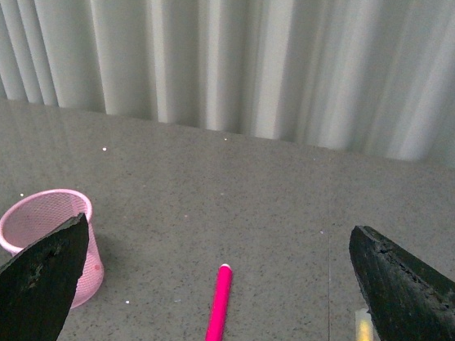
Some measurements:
The forward offset of the pink pen near <218, 316> from the gripper's fingertips along the approach axis is 130 millimetres.
Looking through the wrist camera, the vertical separation between the gripper's forward line and the pink pen near <218, 316> is 235 millimetres down.
